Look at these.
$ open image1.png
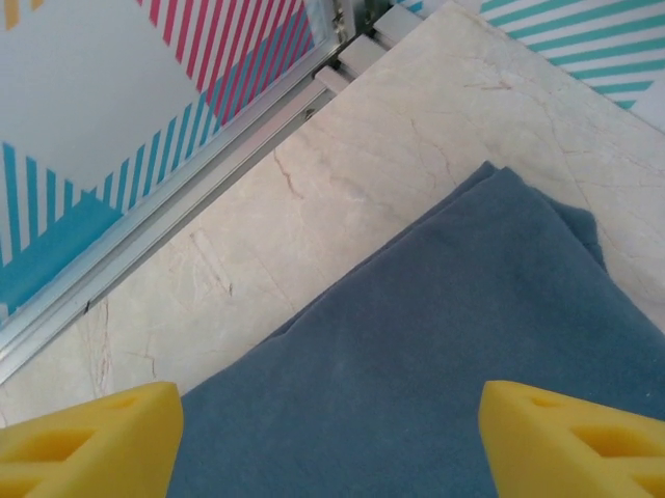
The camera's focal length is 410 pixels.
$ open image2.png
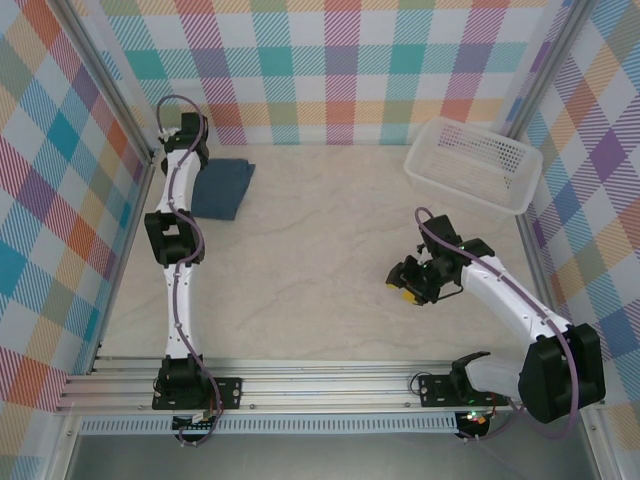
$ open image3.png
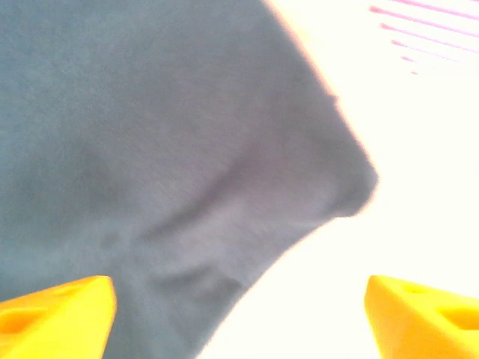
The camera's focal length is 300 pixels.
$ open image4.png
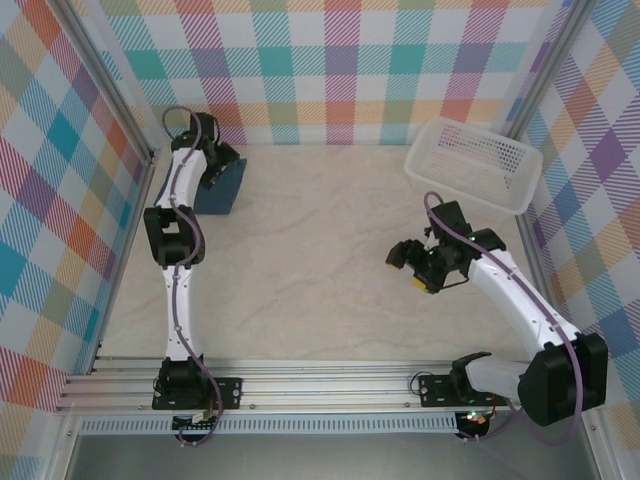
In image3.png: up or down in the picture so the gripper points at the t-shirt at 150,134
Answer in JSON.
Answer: {"result": "up"}
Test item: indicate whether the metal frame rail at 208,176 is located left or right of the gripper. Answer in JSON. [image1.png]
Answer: {"result": "left"}
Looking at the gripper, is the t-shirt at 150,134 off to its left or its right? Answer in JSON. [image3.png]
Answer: {"result": "left"}
